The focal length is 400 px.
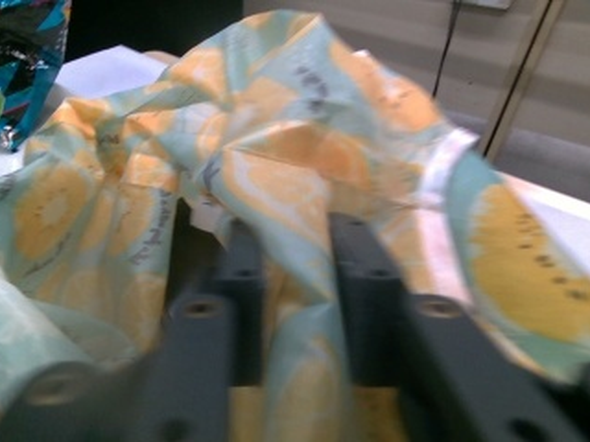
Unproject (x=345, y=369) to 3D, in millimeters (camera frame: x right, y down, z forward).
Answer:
(10, 30, 82)

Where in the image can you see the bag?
(284, 174)

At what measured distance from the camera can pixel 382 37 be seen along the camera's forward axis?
1426mm

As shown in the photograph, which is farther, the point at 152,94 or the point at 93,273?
the point at 152,94

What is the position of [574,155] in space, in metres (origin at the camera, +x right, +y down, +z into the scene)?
(1.088, -0.257, 1.662)

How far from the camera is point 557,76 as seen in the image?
125.3 cm

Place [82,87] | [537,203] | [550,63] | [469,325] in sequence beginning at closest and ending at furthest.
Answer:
[469,325] → [537,203] → [82,87] → [550,63]

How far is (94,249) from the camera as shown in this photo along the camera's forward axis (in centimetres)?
15.9

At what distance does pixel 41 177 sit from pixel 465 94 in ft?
4.842

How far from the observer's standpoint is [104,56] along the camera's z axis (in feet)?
2.005

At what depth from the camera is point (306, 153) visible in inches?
5.61

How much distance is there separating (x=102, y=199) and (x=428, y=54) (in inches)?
56.39

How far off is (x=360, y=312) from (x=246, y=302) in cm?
2.3

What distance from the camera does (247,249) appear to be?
89 mm

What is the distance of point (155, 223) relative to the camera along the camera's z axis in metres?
0.152

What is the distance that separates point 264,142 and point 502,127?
149.0 centimetres

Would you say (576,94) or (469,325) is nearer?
(469,325)

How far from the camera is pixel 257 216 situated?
0.097 meters
